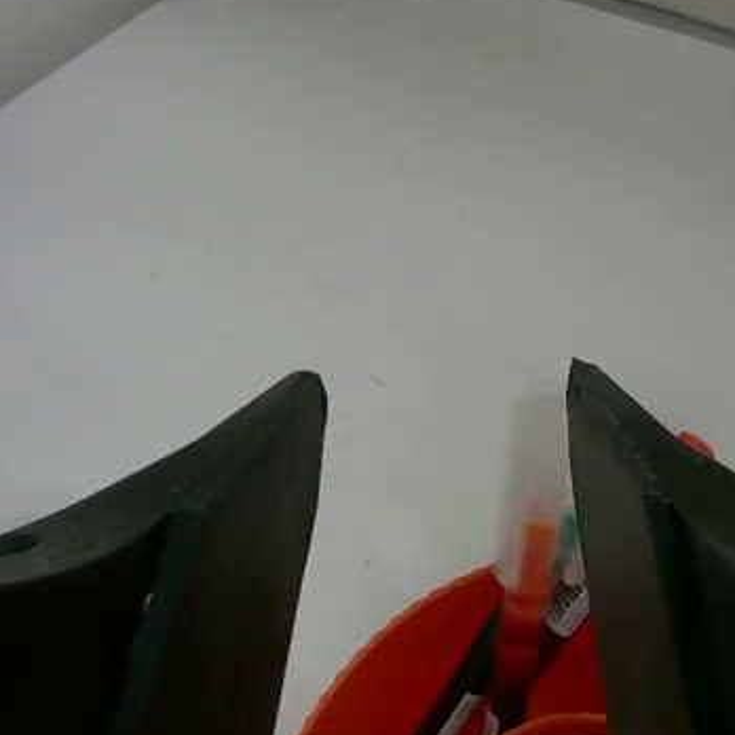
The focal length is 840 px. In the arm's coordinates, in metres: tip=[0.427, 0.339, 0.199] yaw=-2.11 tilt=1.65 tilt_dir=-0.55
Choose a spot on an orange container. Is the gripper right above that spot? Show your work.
Orange container: pixel (360, 727)
Going straight down, the gripper lands at: (507, 557)
Offset right in the image ≈ -0.039 m
Offset up in the image ≈ -0.029 m
Image right, in the arm's axes = (cos(yaw), sin(yaw)) = (cos(-2.11), sin(-2.11)) = (-0.513, -0.858)
Image up, in the arm's axes = (-sin(yaw), cos(yaw)) = (0.858, -0.513)
Move = offset right × image right + offset up × image up = -0.039 × (-0.513, -0.858) + (-0.029) × (0.858, -0.513) = (-0.005, 0.048) m
Target = tip + move = (0.427, 0.339) + (-0.005, 0.048) = (0.422, 0.387) m
Length of the move = √((-0.005)² + 0.048²) = 0.048 m
Lined up (within 0.02 m)? 0.048 ≥ 0.02, so no
